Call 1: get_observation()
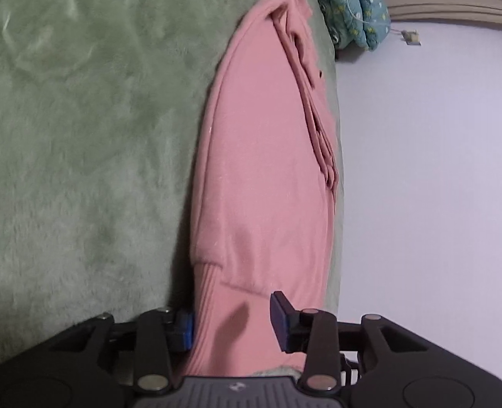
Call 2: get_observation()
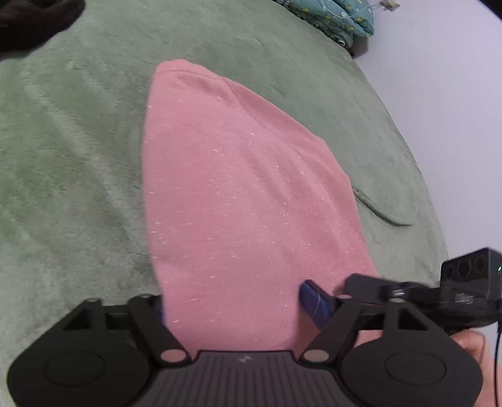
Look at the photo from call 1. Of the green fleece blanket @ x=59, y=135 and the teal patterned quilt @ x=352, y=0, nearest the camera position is the green fleece blanket.
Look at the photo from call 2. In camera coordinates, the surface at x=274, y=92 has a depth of 11.7 in.
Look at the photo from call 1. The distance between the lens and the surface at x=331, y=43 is 49.7 in.
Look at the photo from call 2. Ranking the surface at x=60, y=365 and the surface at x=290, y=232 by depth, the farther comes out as the surface at x=290, y=232.
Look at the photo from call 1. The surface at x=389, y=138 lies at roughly 42.7 in from the camera.
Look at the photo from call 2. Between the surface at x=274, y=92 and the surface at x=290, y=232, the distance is 8.4 in.
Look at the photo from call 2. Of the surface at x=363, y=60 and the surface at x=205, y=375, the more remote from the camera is the surface at x=363, y=60.
